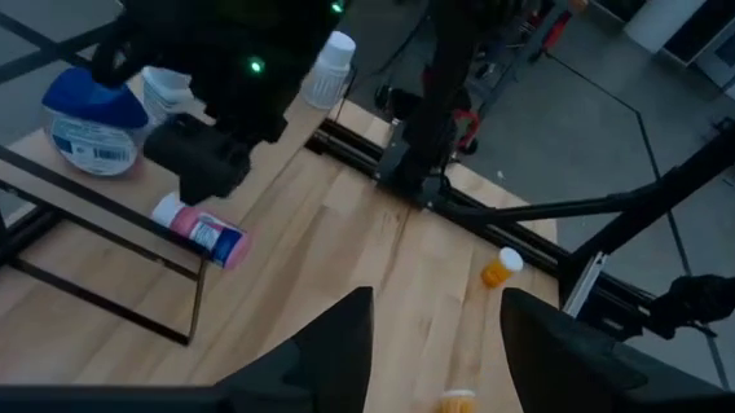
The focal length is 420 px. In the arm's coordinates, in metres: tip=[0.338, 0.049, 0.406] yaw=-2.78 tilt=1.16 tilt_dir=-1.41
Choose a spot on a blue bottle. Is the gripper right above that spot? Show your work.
Blue bottle: pixel (89, 117)
Going straight down, the gripper lands: below the picture
Error right in the picture ~ -0.204 m
Error up in the picture ~ 0.234 m
Picture right, in the arm's axes = (cos(yaw), sin(yaw)) = (cos(-2.78), sin(-2.78)) = (-0.935, -0.354)
Picture up, in the arm's axes = (-sin(yaw), cos(yaw)) = (0.354, -0.935)
Move = error right * picture right + error up * picture up = -0.204 * (-0.935, -0.354) + 0.234 * (0.354, -0.935) = (0.274, -0.147) m
Goal = tip + move = (0.338, 0.049) + (0.274, -0.147) = (0.612, -0.098) m
Distance to move = sqrt(0.274**2 + (-0.147)**2) = 0.311 m
Lined up (within 0.02 m)? 0.311 >= 0.02, so no
